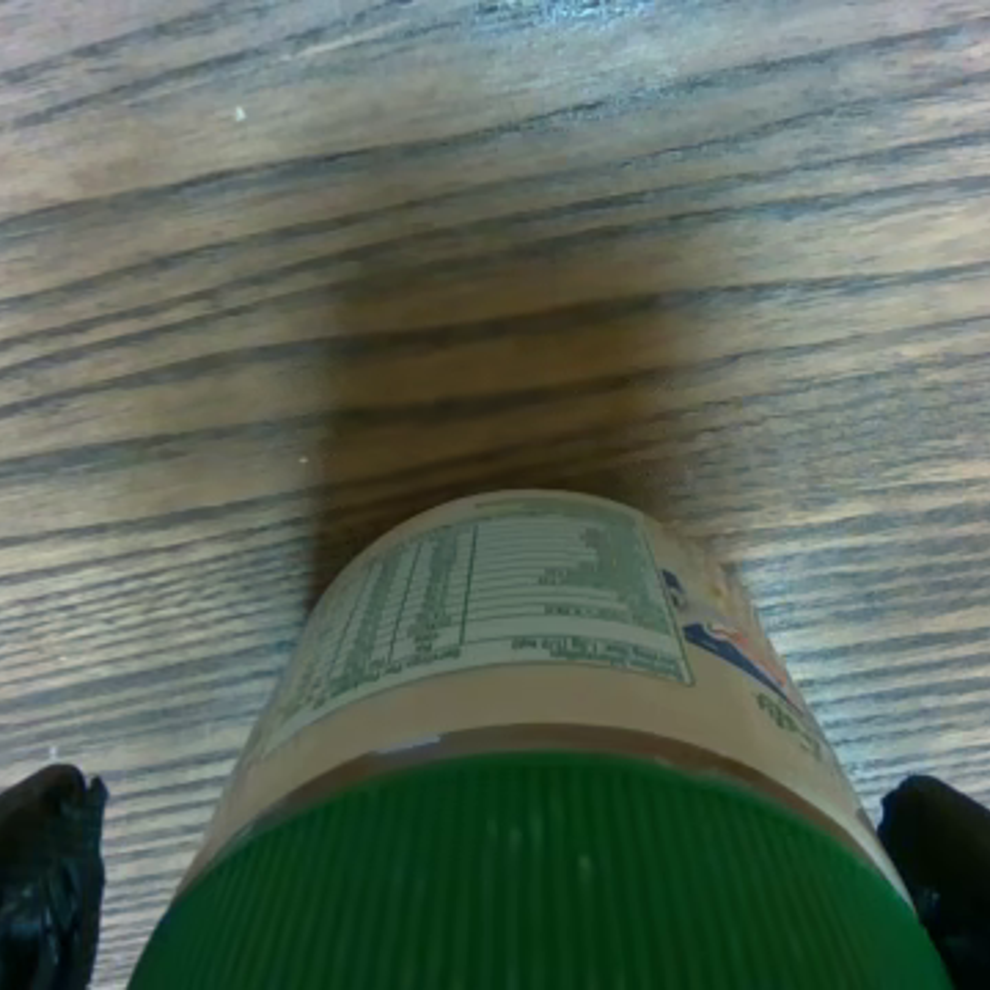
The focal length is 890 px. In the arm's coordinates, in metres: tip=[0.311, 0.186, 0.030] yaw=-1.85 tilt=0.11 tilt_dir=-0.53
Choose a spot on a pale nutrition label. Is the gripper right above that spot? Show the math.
Pale nutrition label: pixel (526, 587)
Going straight down, the gripper lands at: (508, 649)
Gap right in the picture ~ 0.002 m
Gap up in the picture ~ 0.027 m
Picture right, in the arm's axes = (cos(yaw), sin(yaw)) = (cos(-1.85), sin(-1.85)) = (-0.276, -0.961)
Picture up, in the arm's axes = (-sin(yaw), cos(yaw)) = (0.961, -0.276)
Move = gap right * picture right + gap up * picture up = 0.002 * (-0.276, -0.961) + 0.027 * (0.961, -0.276) = (0.025, -0.009) m
Goal = tip + move = (0.311, 0.186) + (0.025, -0.009) = (0.336, 0.177) m
Length of the move = sqrt(0.025**2 + (-0.009)**2) = 0.027 m
Lined up (within 0.02 m)? 0.027 >= 0.02, so no
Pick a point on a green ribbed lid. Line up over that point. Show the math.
Green ribbed lid: pixel (556, 870)
Going straight down, the gripper lands at: (508, 649)
Gap right in the picture ~ 0.003 m
Gap up in the picture ~ 0.024 m (as if seen from straight overhead; perspective puts the point's pixel below the landing spot)
Picture right, in the arm's axes = (cos(yaw), sin(yaw)) = (cos(-1.85), sin(-1.85)) = (-0.276, -0.961)
Picture up, in the arm's axes = (-sin(yaw), cos(yaw)) = (0.961, -0.276)
Move = gap right * picture right + gap up * picture up = 0.003 * (-0.276, -0.961) + 0.024 * (0.961, -0.276) = (0.022, -0.010) m
Goal = tip + move = (0.311, 0.186) + (0.022, -0.010) = (0.333, 0.176) m
Length of the move = sqrt(0.022**2 + (-0.010)**2) = 0.024 m
Lined up before moving (within 0.02 m)? 0.024 >= 0.02, so no
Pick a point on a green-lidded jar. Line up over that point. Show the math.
Green-lidded jar: pixel (537, 807)
Going straight down, the gripper lands at: (508, 649)
Gap right in the picture ~ 0.001 m
Gap up in the picture ~ 0.024 m (as if seen from straight overhead; perspective puts the point's pixel below the landing spot)
Picture right, in the arm's axes = (cos(yaw), sin(yaw)) = (cos(-1.85), sin(-1.85)) = (-0.276, -0.961)
Picture up, in the arm's axes = (-sin(yaw), cos(yaw)) = (0.961, -0.276)
Move = gap right * picture right + gap up * picture up = 0.001 * (-0.276, -0.961) + 0.024 * (0.961, -0.276) = (0.023, -0.008) m
Goal = tip + move = (0.311, 0.186) + (0.023, -0.008) = (0.334, 0.178) m
Length of the move = sqrt(0.023**2 + (-0.008)**2) = 0.024 m
Lined up before moving (within 0.02 m)? 0.024 >= 0.02, so no
